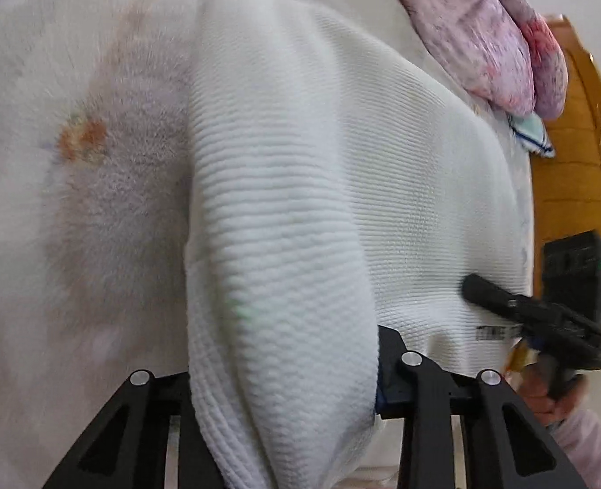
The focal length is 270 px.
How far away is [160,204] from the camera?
7.23 inches

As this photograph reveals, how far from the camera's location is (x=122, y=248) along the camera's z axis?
0.553 ft

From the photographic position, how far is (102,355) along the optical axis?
15.5 centimetres

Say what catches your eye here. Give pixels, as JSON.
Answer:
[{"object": "fuzzy white blanket", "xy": [50, 266]}, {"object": "orange blotchy motif", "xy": [83, 140]}, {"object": "white knit garment", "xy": [280, 230]}, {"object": "orange wooden panel", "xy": [580, 186]}]

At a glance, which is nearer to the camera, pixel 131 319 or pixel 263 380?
pixel 263 380

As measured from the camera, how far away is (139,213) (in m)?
0.176

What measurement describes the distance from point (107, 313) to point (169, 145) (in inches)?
5.35

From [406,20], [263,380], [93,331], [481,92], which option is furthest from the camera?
[481,92]

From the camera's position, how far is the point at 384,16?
0.307 metres

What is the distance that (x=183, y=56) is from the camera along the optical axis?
179 mm

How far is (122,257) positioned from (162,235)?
3.7cm

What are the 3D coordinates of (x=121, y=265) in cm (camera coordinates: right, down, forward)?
(-13.2, 1.5, 16.8)

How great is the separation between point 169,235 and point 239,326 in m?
0.148

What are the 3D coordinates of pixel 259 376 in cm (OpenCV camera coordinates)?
(-1.1, 3.6, 6.7)

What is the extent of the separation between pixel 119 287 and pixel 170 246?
52mm

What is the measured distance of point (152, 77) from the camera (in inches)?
6.59

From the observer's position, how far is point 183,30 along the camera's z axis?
0.178 metres

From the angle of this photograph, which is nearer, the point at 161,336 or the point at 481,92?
the point at 161,336
